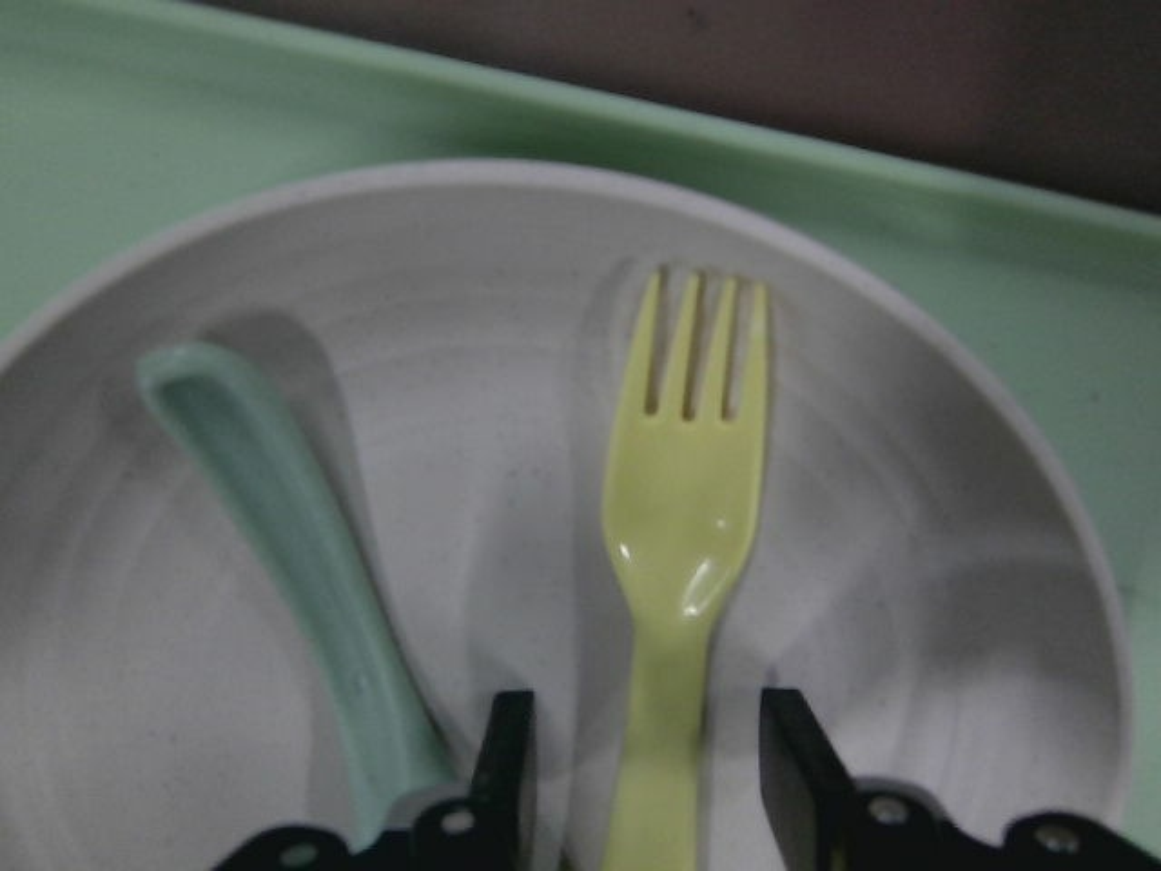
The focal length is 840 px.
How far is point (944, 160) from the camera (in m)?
0.135
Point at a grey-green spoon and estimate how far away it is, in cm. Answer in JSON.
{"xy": [300, 543], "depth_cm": 13.9}
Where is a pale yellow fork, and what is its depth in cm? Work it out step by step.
Pixel: (682, 528)
Endpoints: (612, 565), (737, 582)
Size in pixels = √((737 − 612)² + (582 − 565)²) = 126 px
Real size ≈ 2.1 cm
Distance from the camera = focal length × real size / size in pixels = 840 × 2.1 / 126 = 14.0 cm
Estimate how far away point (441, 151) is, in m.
0.131
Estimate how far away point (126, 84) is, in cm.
12.6
